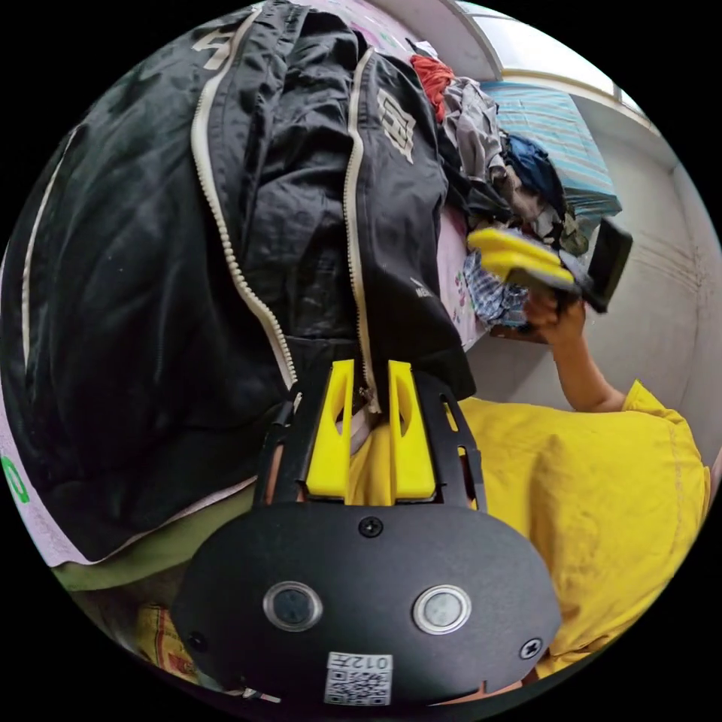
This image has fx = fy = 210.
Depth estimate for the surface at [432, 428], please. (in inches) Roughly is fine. The surface at [432, 428] sits about 3 inches away.
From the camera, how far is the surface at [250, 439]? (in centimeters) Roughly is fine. The depth is 14 centimeters.
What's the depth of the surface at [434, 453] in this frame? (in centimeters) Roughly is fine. I'd say 7 centimeters.
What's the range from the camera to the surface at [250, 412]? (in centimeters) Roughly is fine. 13 centimeters from the camera.
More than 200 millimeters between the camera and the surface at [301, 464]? No.
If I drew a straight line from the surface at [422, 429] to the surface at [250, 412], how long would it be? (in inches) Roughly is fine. roughly 4 inches
